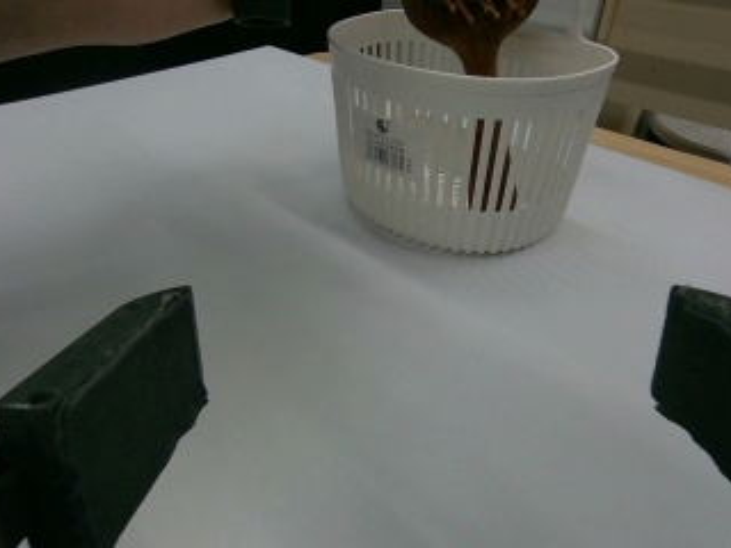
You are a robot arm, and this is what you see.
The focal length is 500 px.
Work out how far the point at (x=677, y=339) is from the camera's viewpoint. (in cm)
Maybe 8.0 centimeters.

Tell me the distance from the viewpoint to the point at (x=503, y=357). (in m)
The depth is 0.223 meters.

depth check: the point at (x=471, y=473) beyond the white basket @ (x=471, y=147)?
Nope

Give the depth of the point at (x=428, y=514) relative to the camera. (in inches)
6.6 inches or so.

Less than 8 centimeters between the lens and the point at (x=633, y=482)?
Nope

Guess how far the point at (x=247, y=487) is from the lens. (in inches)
Looks like 6.9 inches.

